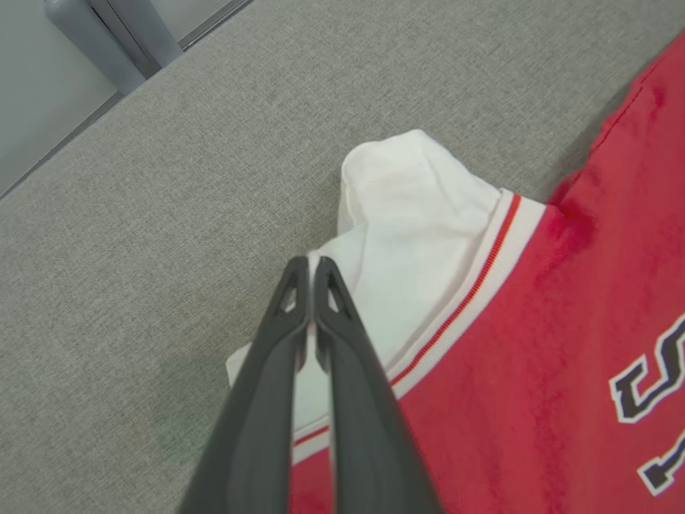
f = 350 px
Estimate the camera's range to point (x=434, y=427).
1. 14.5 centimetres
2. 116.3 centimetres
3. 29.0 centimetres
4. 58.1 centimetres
1
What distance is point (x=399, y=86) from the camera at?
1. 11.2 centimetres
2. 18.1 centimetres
2
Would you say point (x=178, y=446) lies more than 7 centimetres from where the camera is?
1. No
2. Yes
2
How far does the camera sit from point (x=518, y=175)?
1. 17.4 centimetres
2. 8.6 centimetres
1
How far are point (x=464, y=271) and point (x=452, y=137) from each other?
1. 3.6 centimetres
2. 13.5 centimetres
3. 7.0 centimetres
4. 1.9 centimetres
3
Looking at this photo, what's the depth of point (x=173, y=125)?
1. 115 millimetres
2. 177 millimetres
2
